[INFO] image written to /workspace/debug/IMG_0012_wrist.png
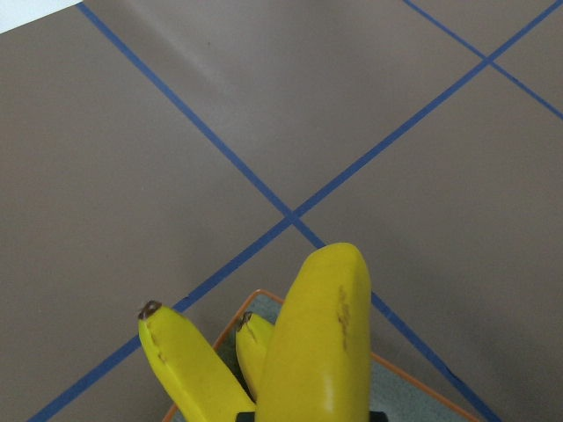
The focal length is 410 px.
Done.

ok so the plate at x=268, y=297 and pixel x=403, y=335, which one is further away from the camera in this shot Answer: Pixel x=403, y=335
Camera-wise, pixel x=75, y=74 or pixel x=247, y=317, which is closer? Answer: Pixel x=247, y=317
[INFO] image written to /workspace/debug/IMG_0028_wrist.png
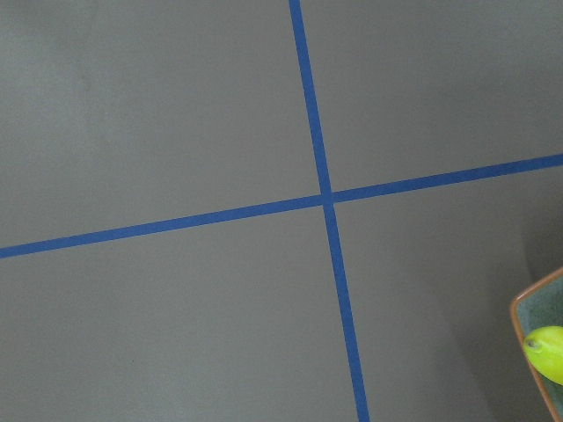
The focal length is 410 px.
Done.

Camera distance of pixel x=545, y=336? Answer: 26.9 cm
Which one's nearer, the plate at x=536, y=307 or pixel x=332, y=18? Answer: The plate at x=536, y=307
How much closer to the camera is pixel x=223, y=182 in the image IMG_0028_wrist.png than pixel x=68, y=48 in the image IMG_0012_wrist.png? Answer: 10.0 cm
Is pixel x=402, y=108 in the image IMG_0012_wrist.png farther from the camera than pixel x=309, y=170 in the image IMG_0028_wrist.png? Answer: Yes
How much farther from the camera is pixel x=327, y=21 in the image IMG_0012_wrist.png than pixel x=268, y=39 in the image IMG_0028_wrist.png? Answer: 19.4 cm
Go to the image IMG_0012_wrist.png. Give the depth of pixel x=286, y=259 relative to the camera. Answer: 41.1 cm
